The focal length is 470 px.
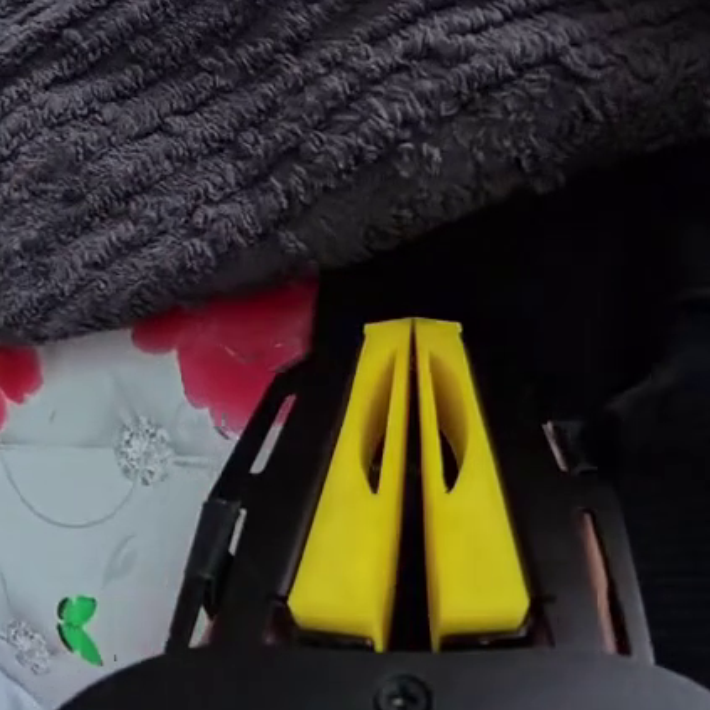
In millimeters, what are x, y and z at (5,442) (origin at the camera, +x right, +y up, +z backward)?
(-209, -54, -239)

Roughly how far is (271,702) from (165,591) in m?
0.199

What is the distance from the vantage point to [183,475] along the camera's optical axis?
0.721 feet

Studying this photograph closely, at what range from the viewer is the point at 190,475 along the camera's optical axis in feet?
0.720

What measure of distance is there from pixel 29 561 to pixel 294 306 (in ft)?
0.706

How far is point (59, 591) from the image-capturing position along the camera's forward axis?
22.1 centimetres

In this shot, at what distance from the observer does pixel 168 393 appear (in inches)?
9.02

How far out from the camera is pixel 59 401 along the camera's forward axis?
0.238 metres

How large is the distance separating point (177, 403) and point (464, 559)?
0.193m

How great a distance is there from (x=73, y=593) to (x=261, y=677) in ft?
0.798

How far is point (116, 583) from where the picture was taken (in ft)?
0.706

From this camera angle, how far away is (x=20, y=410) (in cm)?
24.1

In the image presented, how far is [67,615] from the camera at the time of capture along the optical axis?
0.218 m

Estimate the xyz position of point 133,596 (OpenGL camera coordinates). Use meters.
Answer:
(-0.114, -0.124, -0.212)

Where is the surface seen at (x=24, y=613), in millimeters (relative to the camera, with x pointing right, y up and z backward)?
(-198, -155, -222)

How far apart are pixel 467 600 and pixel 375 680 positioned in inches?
0.75

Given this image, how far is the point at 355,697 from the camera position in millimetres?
46

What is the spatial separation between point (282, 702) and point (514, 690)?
2.6 cm
